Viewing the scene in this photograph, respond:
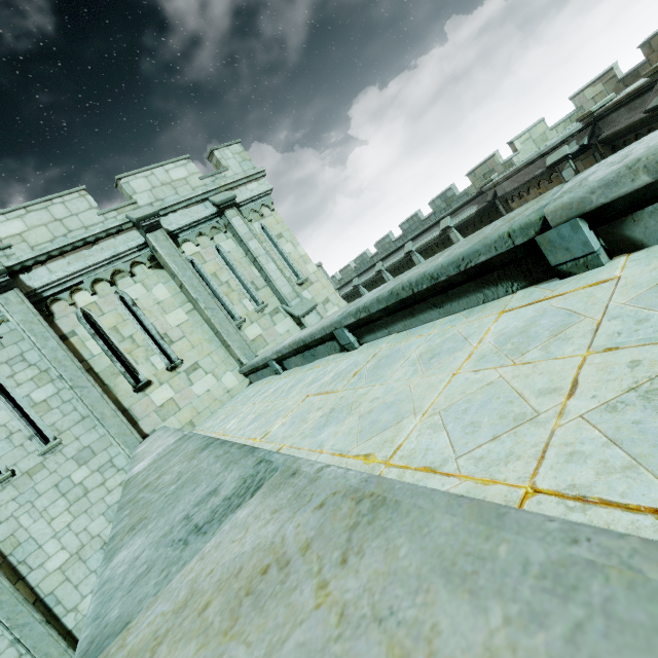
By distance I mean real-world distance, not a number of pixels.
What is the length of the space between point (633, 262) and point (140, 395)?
391 inches

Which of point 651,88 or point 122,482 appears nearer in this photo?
point 122,482

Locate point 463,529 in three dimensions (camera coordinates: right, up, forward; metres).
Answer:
(0.21, -0.32, 0.52)

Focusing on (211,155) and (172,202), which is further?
(211,155)

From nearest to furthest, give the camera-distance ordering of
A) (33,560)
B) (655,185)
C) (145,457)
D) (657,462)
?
1. (657,462)
2. (655,185)
3. (145,457)
4. (33,560)

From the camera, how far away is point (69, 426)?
7.91 m

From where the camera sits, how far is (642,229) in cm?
217

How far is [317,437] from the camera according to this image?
2939mm

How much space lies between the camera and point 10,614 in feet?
21.0

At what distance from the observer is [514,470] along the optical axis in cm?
132

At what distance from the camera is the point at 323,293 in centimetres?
1233

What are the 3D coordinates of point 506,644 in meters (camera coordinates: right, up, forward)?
(0.19, -0.35, 0.36)

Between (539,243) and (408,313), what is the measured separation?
5.51 feet

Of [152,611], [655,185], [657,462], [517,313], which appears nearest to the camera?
[152,611]

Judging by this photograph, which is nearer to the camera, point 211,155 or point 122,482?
point 122,482

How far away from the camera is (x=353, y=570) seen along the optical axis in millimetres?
583

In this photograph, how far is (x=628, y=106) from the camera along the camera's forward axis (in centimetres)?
1134

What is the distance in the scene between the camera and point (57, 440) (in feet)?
25.2

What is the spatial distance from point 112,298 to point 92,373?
2069 mm

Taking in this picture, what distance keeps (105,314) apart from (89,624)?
949 centimetres

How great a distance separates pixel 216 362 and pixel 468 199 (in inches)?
720

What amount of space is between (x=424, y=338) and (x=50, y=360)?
8532 mm

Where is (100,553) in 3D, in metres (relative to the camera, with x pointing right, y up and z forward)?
(-5.23, -5.13, 7.52)
